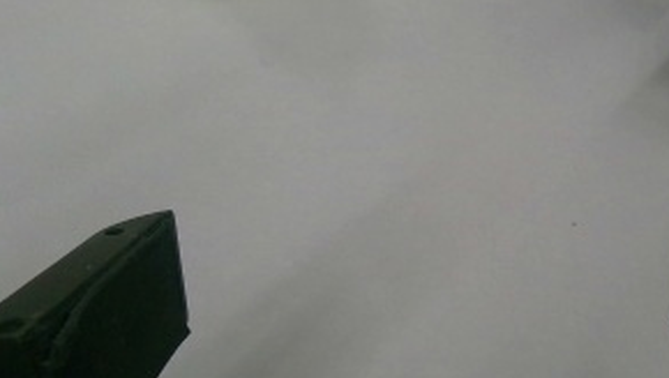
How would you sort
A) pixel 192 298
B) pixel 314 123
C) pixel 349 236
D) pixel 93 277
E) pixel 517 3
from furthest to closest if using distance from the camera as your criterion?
1. pixel 517 3
2. pixel 314 123
3. pixel 349 236
4. pixel 192 298
5. pixel 93 277

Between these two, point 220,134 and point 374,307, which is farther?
point 220,134

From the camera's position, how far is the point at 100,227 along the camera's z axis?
162mm

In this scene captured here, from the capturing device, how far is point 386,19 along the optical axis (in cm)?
23.7

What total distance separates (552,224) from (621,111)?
3.44 inches

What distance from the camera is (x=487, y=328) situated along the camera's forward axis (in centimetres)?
16.8

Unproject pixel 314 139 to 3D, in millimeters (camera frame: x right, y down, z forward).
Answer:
(-7, -19, 195)

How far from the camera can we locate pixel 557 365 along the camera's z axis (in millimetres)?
165

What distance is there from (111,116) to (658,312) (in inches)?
8.59

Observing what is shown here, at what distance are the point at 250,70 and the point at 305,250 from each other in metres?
0.080

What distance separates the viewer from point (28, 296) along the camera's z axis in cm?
6.7

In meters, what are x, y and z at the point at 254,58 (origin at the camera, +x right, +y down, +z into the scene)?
(-0.032, -0.052, 0.210)

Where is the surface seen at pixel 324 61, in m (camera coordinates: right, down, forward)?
(-0.004, -0.054, 0.216)

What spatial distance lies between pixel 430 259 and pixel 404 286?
0.015 metres

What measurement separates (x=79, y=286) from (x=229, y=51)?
0.157 meters

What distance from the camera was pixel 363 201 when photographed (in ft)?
0.605

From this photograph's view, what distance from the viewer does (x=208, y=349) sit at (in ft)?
0.488

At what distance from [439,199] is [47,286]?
14.6 centimetres

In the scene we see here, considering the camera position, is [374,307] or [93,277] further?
[374,307]

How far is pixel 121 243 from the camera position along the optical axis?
8.0 cm

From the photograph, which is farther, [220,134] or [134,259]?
[220,134]

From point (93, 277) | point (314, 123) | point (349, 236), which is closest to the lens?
point (93, 277)

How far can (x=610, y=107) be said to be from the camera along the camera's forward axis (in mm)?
239
